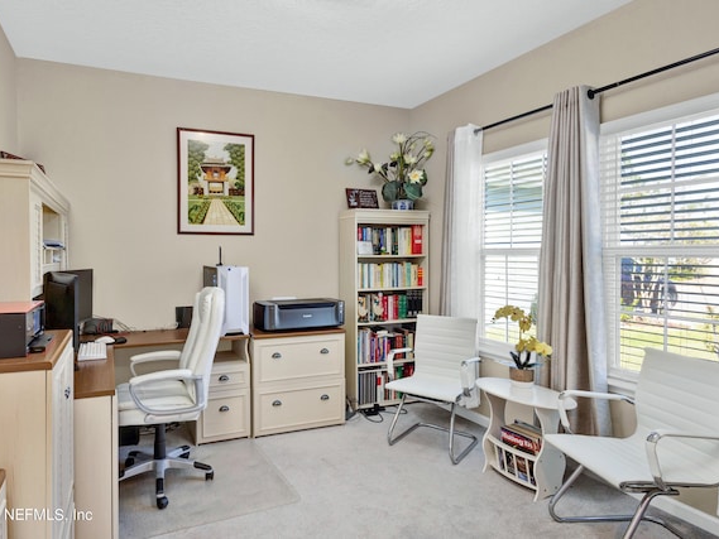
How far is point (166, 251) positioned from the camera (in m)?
3.92

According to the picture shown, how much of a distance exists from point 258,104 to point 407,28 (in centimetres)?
161

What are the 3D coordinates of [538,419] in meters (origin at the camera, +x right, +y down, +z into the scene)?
(1.07, 0.90, 3.02)

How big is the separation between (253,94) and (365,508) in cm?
324

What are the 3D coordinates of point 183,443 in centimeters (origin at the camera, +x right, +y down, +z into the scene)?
(-124, 123, 356)

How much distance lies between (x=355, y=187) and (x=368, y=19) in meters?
1.80

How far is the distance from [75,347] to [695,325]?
318cm

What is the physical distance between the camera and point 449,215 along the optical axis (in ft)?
13.5

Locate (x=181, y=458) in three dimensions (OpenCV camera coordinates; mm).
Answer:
(-1080, 1149, 3055)

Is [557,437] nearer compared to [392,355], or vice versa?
[557,437]

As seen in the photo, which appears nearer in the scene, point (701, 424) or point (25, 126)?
point (701, 424)

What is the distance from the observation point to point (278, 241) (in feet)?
14.1

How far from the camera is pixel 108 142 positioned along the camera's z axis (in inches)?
147

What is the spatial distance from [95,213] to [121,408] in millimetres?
1632

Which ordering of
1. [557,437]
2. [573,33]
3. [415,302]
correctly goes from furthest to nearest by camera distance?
[415,302], [573,33], [557,437]

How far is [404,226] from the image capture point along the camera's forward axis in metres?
4.54

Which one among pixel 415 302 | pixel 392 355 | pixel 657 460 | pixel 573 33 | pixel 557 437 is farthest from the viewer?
pixel 415 302

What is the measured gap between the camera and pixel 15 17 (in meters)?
2.91

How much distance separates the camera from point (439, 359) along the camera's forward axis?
3.81 metres

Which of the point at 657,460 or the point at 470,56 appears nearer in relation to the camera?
the point at 657,460

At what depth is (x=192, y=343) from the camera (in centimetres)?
307

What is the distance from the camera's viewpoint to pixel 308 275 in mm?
4405

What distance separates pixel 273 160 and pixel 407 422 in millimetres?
2417
